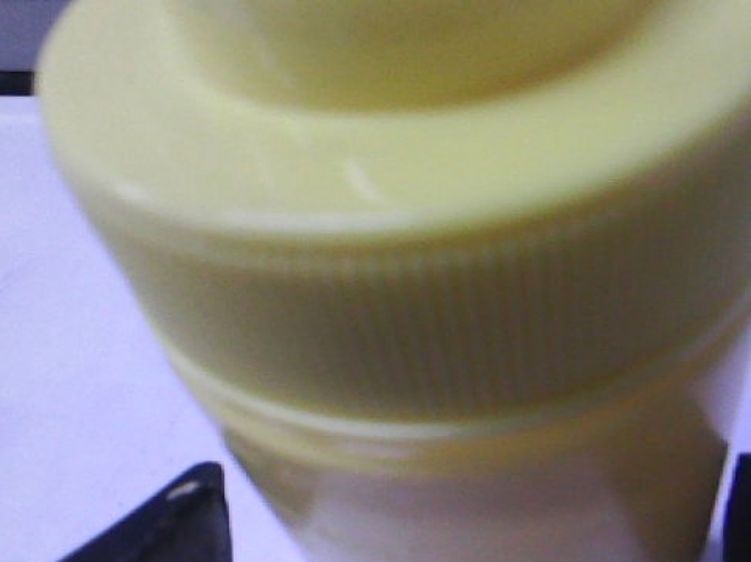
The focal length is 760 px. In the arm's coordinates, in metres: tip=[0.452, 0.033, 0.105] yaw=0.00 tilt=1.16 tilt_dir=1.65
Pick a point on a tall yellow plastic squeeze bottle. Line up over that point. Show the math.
Tall yellow plastic squeeze bottle: pixel (437, 207)
Spot straight below the gripper: (493, 514)
Gap right in the picture ~ 0.006 m, after correcting for the viewing angle (in raw pixels, the point is left of the landing spot)
Gap up in the picture ~ -0.001 m
Picture right, in the arm's axes = (cos(yaw), sin(yaw)) = (cos(0.00), sin(0.00)) = (1.000, 0.000)
Picture up, in the arm's axes = (-sin(yaw), cos(yaw)) = (0.000, 1.000)
Move = gap right * picture right + gap up * picture up = 0.006 * (1.000, 0.000) + (-0.001) * (0.000, 1.000) = (0.006, -0.001) m
New position = tip + move = (0.452, 0.033) + (0.006, -0.001) = (0.458, 0.032) m
Distance to move = sqrt(0.006**2 + (-0.001)**2) = 0.006 m
Lined up before the move (within 0.02 m)? 0.006 < 0.02, so yes
